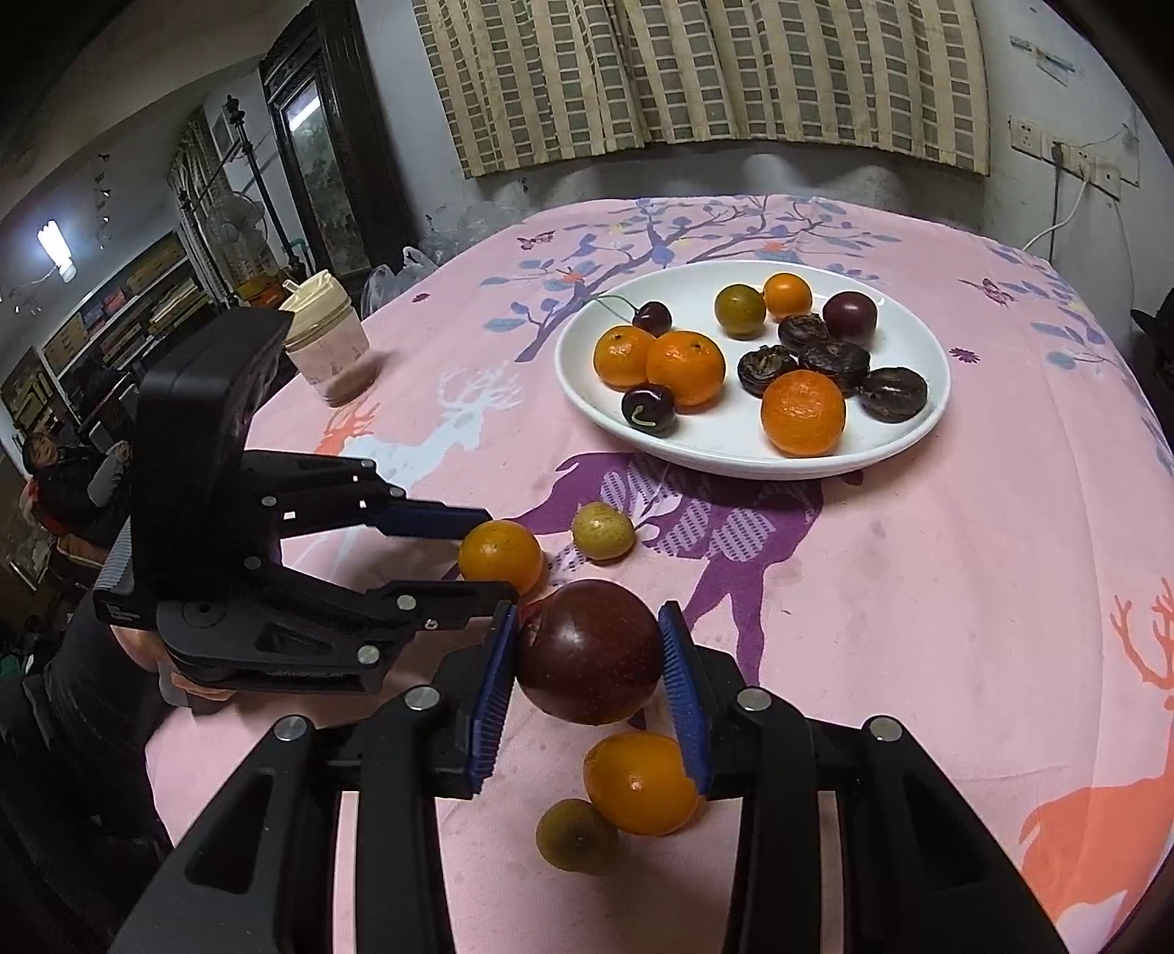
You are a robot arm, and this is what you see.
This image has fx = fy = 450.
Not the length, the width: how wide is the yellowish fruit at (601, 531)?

2.8 cm

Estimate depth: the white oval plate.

23.2 cm

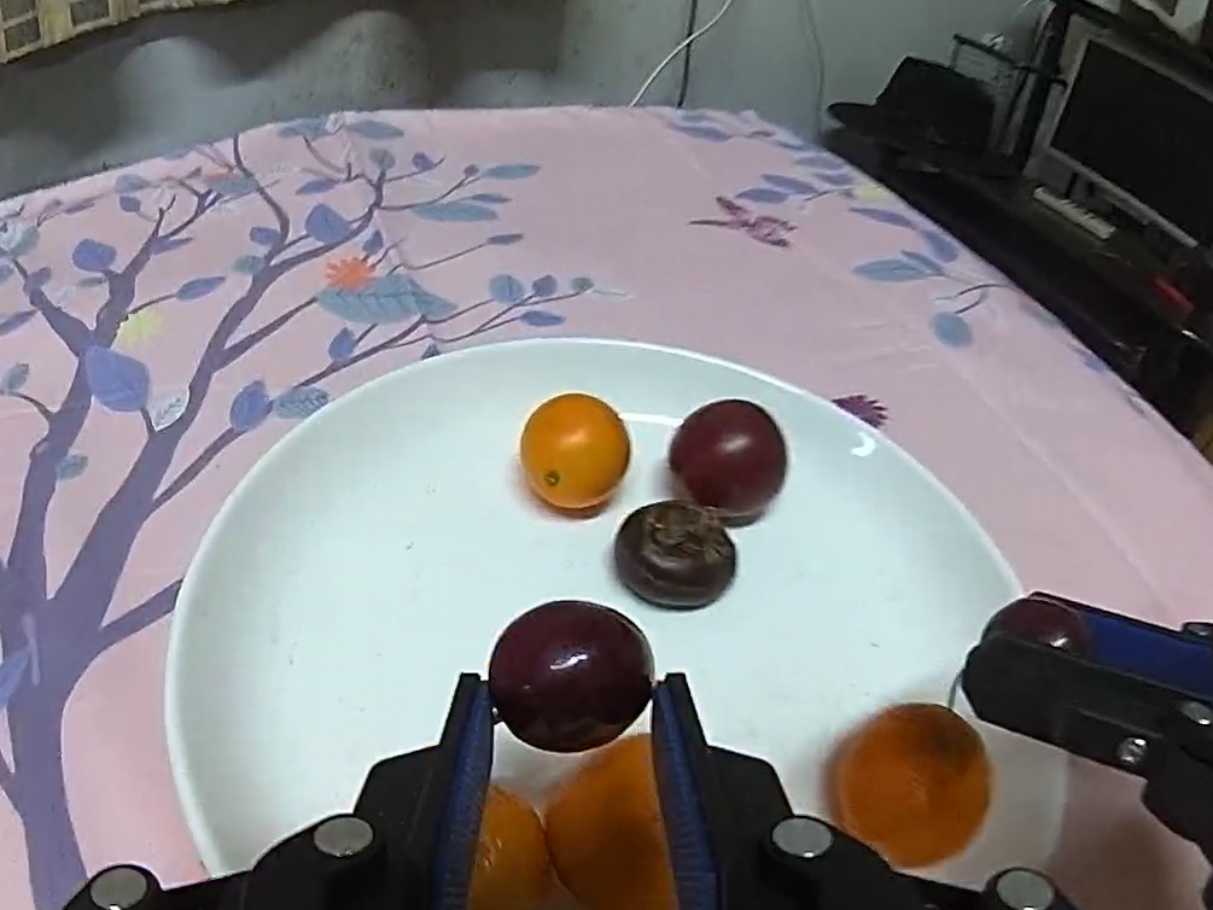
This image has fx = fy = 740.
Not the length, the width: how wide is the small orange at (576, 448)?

3.7 cm

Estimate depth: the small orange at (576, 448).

23.4 cm

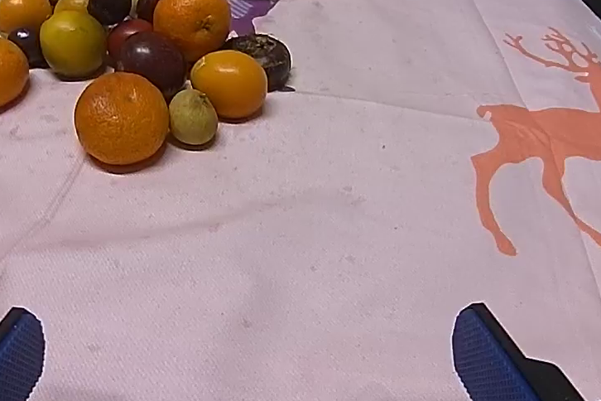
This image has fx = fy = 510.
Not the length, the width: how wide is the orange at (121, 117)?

4.2 cm

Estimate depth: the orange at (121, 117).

21.6 cm

